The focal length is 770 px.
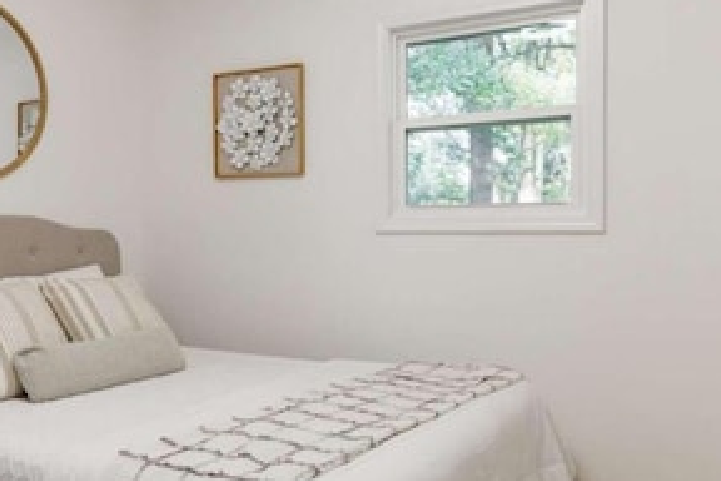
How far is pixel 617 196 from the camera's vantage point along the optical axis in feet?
9.45

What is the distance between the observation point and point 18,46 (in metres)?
3.18

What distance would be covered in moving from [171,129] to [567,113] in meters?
1.92

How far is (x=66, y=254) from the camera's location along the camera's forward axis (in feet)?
11.0

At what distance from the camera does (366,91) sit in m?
3.31

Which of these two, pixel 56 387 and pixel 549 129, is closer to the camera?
pixel 56 387

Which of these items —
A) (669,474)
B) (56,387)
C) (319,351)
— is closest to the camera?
(56,387)

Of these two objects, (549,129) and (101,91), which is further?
(101,91)

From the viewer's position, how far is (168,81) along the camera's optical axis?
3.81m

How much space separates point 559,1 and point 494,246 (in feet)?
3.11

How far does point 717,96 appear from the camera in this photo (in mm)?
2732

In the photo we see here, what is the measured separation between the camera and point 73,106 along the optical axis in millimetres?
3476

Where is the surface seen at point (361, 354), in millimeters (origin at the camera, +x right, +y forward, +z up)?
(-7, 3321, -486)

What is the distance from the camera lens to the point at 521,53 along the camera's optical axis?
3097mm

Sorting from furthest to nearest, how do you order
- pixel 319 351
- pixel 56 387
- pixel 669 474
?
pixel 319 351 → pixel 669 474 → pixel 56 387

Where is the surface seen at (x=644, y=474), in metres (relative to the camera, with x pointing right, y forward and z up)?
(0.99, 2.87, -0.83)

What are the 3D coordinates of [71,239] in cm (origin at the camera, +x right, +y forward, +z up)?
(-133, 339, 1)

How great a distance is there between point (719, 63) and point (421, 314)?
1.39 m

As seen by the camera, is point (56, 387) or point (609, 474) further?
point (609, 474)

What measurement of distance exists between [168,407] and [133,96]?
2.11 meters

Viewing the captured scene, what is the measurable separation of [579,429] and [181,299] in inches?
76.6

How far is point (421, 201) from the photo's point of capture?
329 centimetres

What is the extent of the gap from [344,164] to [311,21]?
668 mm
